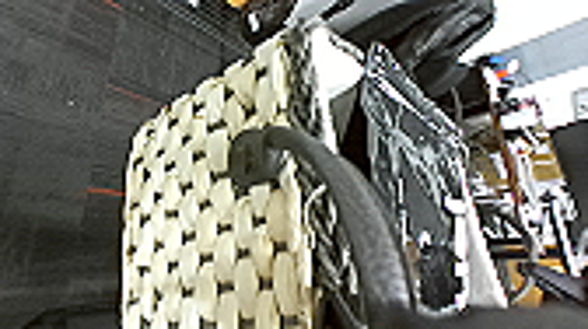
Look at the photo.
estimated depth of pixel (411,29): 1103 mm
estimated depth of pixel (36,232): 744 mm
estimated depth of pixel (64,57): 874 mm
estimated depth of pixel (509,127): 1661 mm
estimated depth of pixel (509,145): 1717 mm
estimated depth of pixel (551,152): 1965 mm
